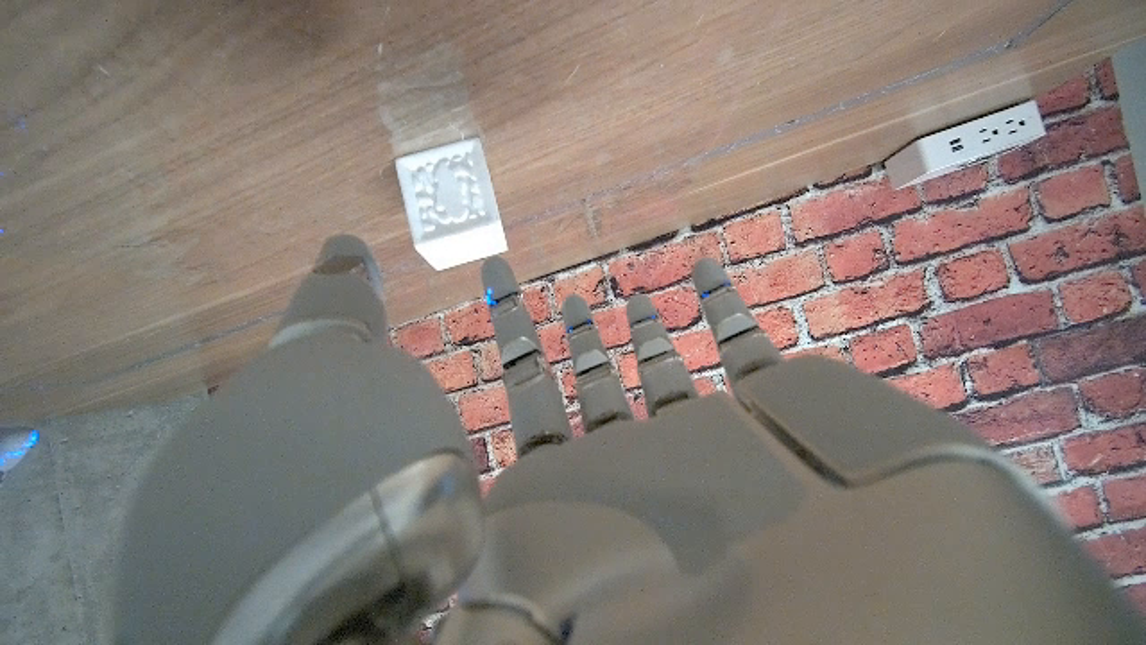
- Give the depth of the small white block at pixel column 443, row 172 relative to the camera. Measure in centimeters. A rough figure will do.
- 24 centimeters
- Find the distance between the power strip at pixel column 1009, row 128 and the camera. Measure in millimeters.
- 500 millimeters
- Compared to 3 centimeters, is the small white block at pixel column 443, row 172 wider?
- yes
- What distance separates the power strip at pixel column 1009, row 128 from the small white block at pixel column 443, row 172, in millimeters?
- 698 millimeters
